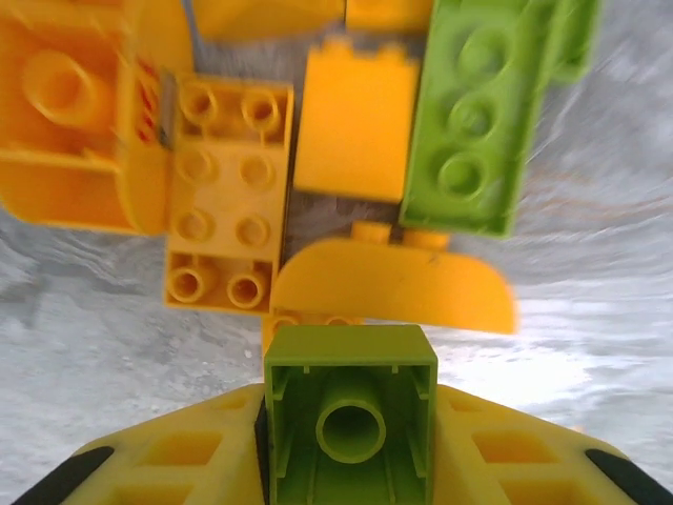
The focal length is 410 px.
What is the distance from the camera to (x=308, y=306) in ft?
0.34

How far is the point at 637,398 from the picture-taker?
5.54 inches

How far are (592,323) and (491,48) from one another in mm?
94

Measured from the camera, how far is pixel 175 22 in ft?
0.34

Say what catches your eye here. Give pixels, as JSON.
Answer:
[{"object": "green lego", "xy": [350, 405]}]

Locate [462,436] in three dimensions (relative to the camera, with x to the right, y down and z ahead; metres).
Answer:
(0.019, 0.029, 0.066)

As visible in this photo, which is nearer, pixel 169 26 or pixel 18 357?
pixel 169 26

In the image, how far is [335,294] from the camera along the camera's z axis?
0.341 ft

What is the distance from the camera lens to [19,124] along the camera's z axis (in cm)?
9.0

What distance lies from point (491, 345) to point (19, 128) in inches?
5.64

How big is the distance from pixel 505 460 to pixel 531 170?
3.69 inches

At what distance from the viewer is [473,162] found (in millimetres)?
117

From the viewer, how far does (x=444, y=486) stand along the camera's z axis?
6.7cm

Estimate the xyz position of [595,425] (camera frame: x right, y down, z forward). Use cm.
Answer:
(8.8, 6.0, 14.2)

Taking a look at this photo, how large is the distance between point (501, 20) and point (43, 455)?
0.20 metres

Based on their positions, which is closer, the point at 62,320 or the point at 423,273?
the point at 423,273

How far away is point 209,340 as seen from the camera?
0.14 metres
